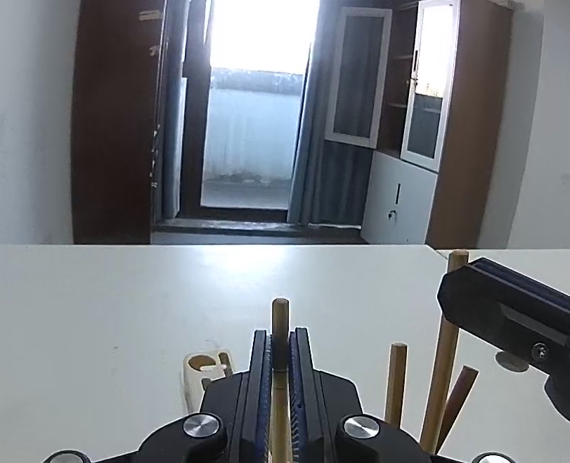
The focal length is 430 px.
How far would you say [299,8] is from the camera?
285.8 centimetres

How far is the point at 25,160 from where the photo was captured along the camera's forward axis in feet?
4.364

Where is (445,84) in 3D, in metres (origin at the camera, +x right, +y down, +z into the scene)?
(0.872, -0.801, 2.135)

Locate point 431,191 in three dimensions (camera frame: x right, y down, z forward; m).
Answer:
(0.801, -0.221, 2.251)

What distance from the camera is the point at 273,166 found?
130.13 inches

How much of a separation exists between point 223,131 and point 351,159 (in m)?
0.976

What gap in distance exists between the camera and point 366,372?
52.2 centimetres

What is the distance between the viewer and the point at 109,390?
43.7cm

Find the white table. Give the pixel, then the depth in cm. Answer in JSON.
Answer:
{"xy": [26, 360], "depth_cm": 45.3}

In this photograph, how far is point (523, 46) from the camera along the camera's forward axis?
193.7 centimetres

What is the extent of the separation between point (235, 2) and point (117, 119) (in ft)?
4.788

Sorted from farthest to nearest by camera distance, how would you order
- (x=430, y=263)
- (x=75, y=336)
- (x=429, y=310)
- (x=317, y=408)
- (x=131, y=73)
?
(x=131, y=73)
(x=430, y=263)
(x=429, y=310)
(x=75, y=336)
(x=317, y=408)

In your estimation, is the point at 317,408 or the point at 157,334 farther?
the point at 157,334

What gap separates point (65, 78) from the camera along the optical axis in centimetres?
169.6

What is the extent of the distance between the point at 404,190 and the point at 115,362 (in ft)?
7.502

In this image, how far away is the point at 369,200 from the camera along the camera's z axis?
3.011 metres

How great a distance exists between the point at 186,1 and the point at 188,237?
1.661 metres

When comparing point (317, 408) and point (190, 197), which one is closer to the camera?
point (317, 408)
